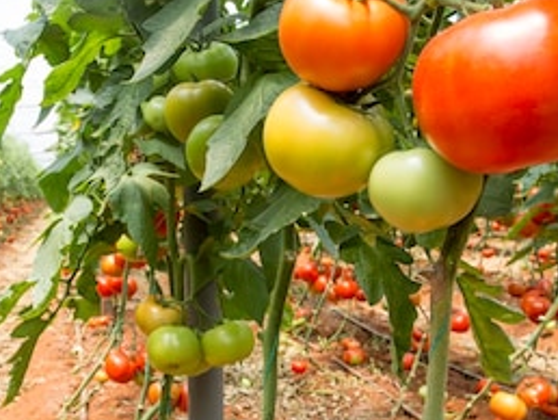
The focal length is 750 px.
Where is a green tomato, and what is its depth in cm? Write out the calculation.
Location: (323, 141)
Edge pixels: (264, 120), (375, 163)
Size in the image = sqrt((375 - 264)^2 + (163 - 120)^2) = 119 px
True size: about 6.3 cm
Depth = focal length * true size / size in the image = 750 * 6.3 / 119 = 39.7 cm
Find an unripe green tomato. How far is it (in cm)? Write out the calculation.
Location: (422, 189)
Edge pixels: (368, 182), (479, 198)
Size in the image = sqrt((479 - 368)^2 + (198 - 182)^2) = 112 px
True size: about 5.5 cm
Depth = focal length * true size / size in the image = 750 * 5.5 / 112 = 36.8 cm
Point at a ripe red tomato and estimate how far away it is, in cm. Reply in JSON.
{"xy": [524, 83], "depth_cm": 31.4}
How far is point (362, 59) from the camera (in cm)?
37.6
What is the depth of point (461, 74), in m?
0.328
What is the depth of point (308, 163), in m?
0.396
